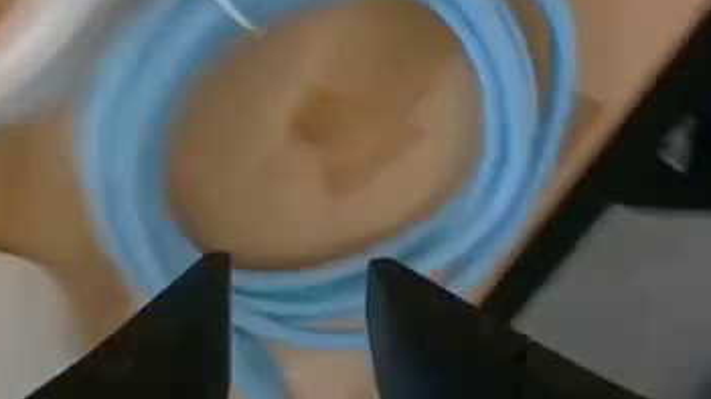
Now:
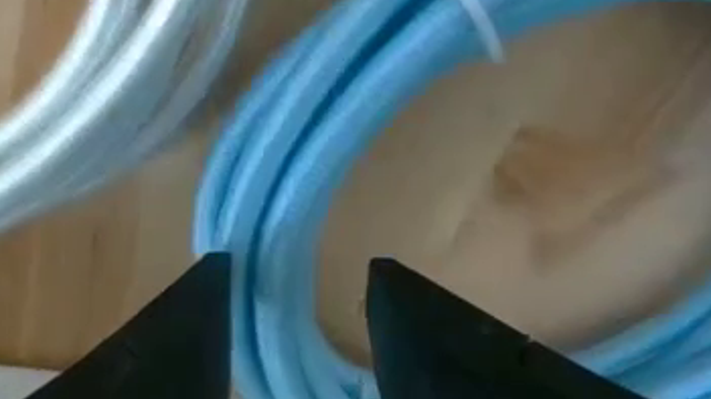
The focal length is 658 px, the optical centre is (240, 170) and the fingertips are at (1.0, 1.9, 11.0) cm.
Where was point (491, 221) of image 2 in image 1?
[292, 156]
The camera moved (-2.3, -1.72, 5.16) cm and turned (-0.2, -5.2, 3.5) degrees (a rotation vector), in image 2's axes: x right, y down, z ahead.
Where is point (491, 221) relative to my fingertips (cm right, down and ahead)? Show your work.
Same point in image 1: (292, 156)
Lens distortion: small
Corrected for the turn = (292, 156) rotated by (0.2, 5.2, -3.5) degrees = (352, 149)
Shift in x = 352 − 491 = -139 px
Pixels from centre = 352 − 240 = 112 px
Depth = (focal length × move right − pixels from centre × move ahead) / shift = (658 × (-2.3) − 112 × 5.16) / (-139) = (-1513.4 − 577.92) / (-139) = -2091.32 / (-139) = 15.0 cm
Right of the camera = (x − centre x) × depth / focal length = (491 − 240) × 15.0 / 658 = 5.7 cm
Down from the camera = (y − centre y) × depth / focal length = (221 − 170) × 15.0 / 658 = 1.2 cm
Offset = (right, down, depth) − fingertips = (5.7, 1.2, 15.0) − (1.0, 1.9, 11.0) = (4.7, -0.7, 4.0) cm
Is that point where the fingertips would close? no
